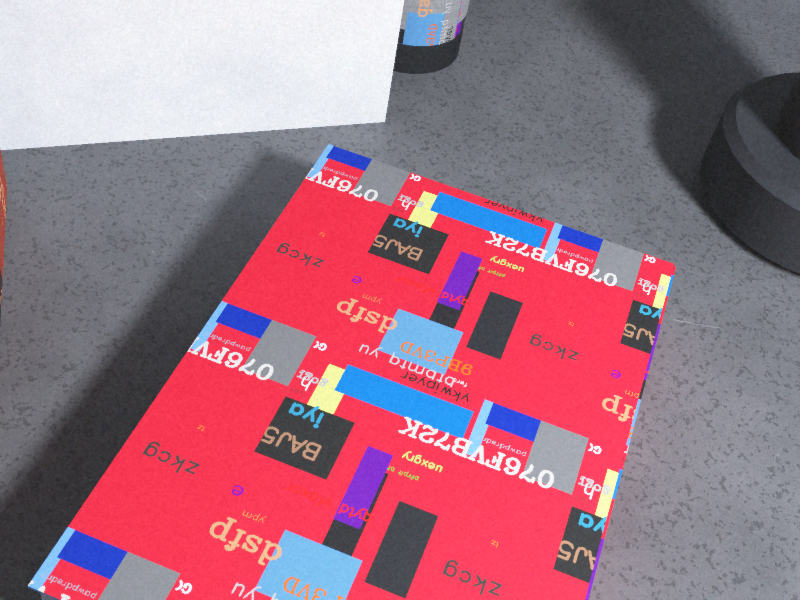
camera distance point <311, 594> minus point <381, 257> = -8.5 centimetres
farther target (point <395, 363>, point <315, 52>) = Point <315, 52>
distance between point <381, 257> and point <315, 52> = 10.5 centimetres
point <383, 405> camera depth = 32.1 centimetres
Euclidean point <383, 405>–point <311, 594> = 6.5 centimetres
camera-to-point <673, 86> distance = 50.6 centimetres
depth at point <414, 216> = 37.8 centimetres
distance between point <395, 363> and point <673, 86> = 24.7 centimetres
